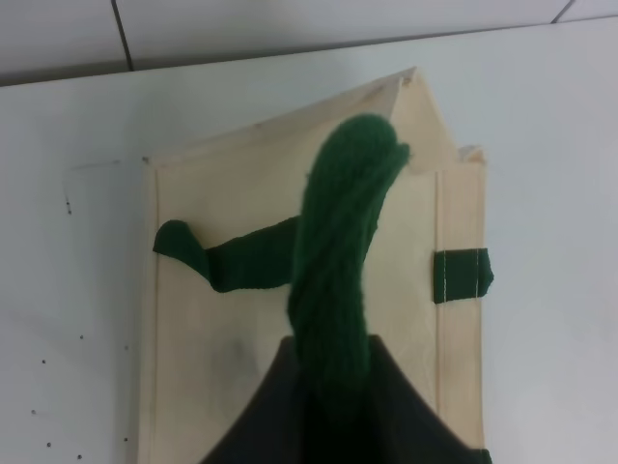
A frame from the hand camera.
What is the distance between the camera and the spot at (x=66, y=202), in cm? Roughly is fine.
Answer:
45
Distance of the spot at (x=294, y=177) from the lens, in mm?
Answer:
455
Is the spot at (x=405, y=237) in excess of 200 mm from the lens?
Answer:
yes
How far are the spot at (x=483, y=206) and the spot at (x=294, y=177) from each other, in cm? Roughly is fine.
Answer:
17
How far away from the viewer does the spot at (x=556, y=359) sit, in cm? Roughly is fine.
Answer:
50
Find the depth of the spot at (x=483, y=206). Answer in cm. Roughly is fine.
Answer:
51
